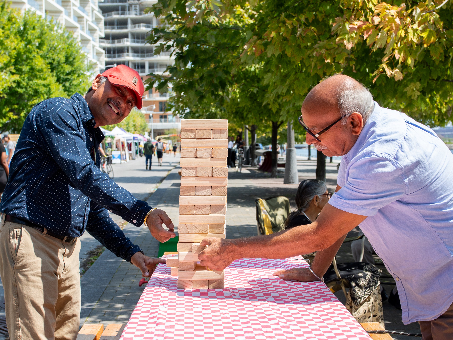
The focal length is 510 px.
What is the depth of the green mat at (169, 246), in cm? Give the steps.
Edges: (178, 235), (158, 257)
Real size ≈ 24.0 cm
Apparent size = √((178 - 158)² + (257 - 235)²) = 30 px
Depth = focal length · real size / apparent size = 510 · 24.0 / 30 = 408.0 cm
